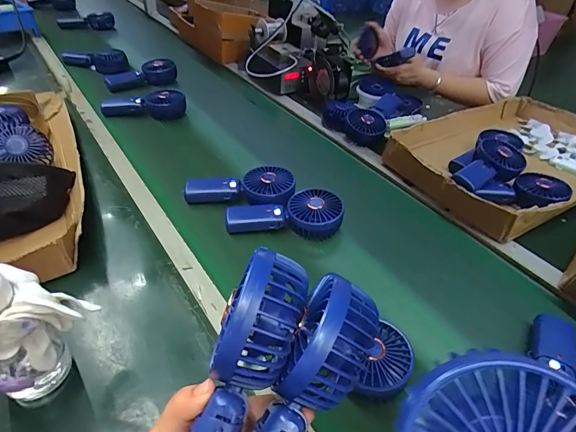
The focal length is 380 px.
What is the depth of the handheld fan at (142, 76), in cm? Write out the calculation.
Edges: (104, 80), (177, 69)
True size ≈ 19.3 cm
Size in pixels = √((177 − 104)² + (80 − 69)²) = 74 px
Depth = focal length × true size / size in pixels = 380 × 19.3 / 74 = 99.1 cm
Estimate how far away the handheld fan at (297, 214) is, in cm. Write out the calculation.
Edges: (226, 208), (343, 216)
True size ≈ 18.9 cm
Size in pixels = √((343 − 226)² + (216 − 208)²) = 117 px
Depth = focal length × true size / size in pixels = 380 × 18.9 / 117 = 61.4 cm
